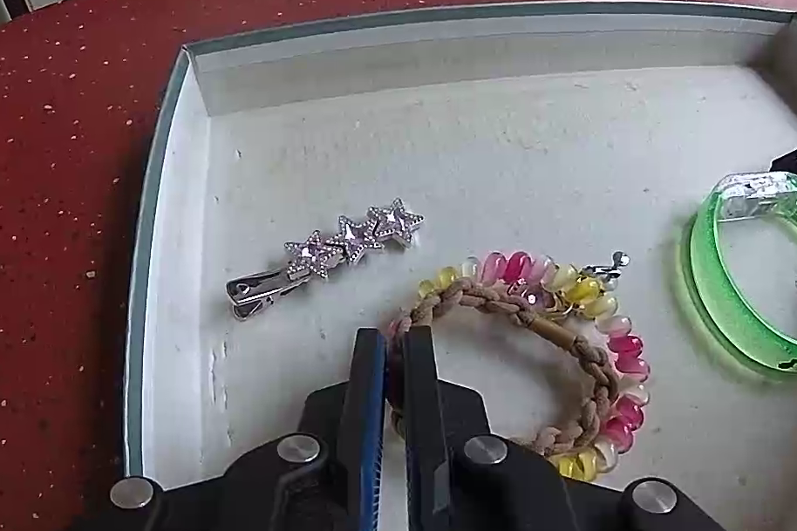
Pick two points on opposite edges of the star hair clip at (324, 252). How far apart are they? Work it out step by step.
Real size: about 6.2 cm
Edge pixels: (228, 296), (413, 213)
Size in pixels = sqrt((413 - 228)^2 + (296 - 213)^2) = 203 px
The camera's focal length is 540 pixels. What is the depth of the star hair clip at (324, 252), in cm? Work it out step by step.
Distance = focal length * real size / size in pixels = 540 * 6.2 / 203 = 16.5 cm
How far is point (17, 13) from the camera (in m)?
0.72
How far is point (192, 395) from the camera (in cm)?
13.4
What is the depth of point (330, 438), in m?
0.09
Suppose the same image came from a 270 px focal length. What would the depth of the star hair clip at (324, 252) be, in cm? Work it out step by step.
Distance = focal length * real size / size in pixels = 270 * 6.2 / 203 = 8.2 cm
